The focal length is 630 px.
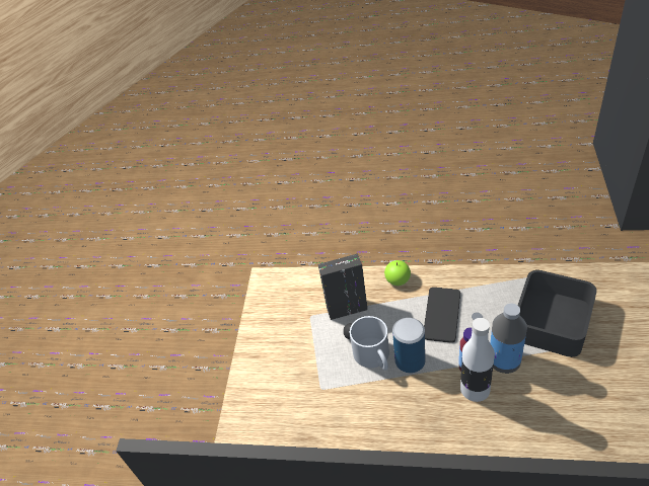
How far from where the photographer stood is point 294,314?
153.9 cm

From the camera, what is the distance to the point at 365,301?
58.85 inches

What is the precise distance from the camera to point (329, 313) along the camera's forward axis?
4.912 ft

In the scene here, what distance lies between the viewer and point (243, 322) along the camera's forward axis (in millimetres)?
1541

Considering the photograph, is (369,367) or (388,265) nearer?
(369,367)

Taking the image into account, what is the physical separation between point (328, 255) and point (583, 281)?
124.8 centimetres

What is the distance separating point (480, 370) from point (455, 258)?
1.24 meters

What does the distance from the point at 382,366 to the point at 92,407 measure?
4.199 ft

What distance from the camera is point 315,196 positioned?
2.79 meters

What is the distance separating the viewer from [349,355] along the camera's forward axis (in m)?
1.44

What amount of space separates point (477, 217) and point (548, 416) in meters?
1.38

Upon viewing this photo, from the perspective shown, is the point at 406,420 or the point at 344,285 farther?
the point at 344,285

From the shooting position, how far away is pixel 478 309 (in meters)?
1.49

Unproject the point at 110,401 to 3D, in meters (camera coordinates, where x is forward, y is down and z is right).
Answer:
(2.191, 0.563, -0.759)

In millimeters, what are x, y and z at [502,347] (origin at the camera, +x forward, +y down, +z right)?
(1302, 212, 359)

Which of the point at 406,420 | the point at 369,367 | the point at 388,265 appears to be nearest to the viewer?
the point at 406,420

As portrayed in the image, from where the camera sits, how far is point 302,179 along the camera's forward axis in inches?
113.49

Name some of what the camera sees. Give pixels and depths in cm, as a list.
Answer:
- box (343,286): 143.6 cm
- can (409,344): 130.6 cm
- bottle (508,339): 127.5 cm
